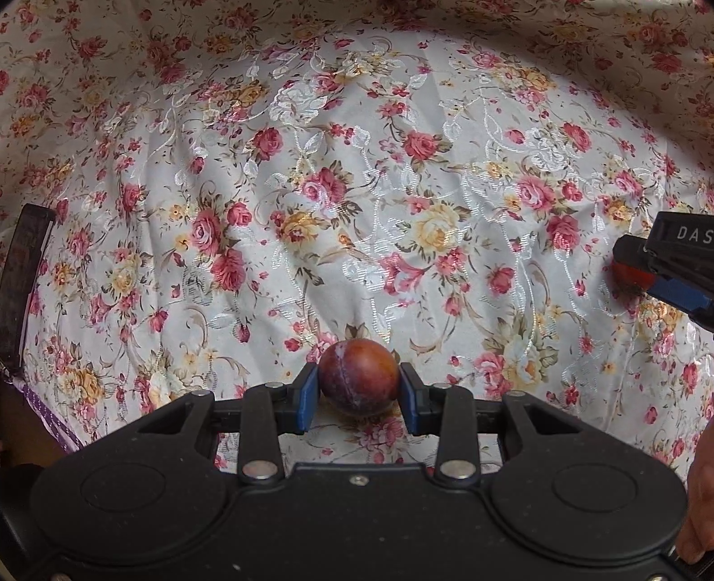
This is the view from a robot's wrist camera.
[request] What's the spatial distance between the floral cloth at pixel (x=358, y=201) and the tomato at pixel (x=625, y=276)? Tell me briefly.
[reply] roughly 17 centimeters
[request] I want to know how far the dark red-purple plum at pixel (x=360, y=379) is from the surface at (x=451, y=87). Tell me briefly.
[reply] Estimated: 21 centimeters.
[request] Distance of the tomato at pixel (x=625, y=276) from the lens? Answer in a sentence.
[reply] The tomato at pixel (x=625, y=276) sits about 16 centimeters away.
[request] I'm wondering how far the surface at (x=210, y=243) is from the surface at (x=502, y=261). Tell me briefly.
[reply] Straight line: 18 centimeters.
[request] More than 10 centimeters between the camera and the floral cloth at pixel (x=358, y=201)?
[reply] Yes
